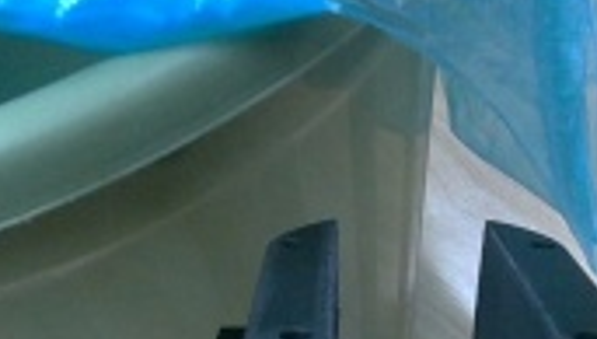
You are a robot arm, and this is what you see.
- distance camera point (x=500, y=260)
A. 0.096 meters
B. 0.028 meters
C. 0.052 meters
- A.
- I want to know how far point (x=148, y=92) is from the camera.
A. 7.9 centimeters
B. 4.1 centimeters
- A.
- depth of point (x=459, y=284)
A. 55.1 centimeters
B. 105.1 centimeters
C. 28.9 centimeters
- C.
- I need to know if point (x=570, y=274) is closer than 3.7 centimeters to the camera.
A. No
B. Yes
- A.
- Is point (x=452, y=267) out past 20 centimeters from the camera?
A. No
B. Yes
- B.
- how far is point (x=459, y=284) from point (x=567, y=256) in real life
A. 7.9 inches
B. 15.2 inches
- A.
